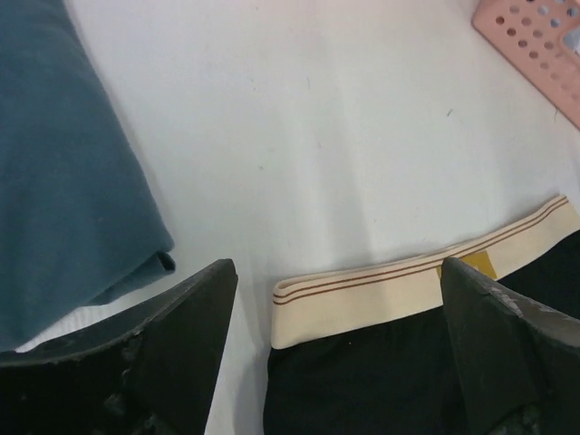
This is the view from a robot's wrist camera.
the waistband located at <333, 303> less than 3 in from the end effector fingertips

no

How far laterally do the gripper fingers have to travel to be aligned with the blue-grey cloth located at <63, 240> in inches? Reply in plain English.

The lateral shift required before the jaws line up with the blue-grey cloth located at <63, 240> is 5 in to the left.

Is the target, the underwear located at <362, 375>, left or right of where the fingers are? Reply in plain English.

For alignment with the underwear located at <362, 375>, the direction of travel is right.

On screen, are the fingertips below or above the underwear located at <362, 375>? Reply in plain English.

In the picture, the fingertips are above the underwear located at <362, 375>.

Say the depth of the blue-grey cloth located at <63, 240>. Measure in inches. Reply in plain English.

The z-distance from the camera to the blue-grey cloth located at <63, 240> is 7 in.

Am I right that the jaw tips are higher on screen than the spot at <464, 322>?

Yes.

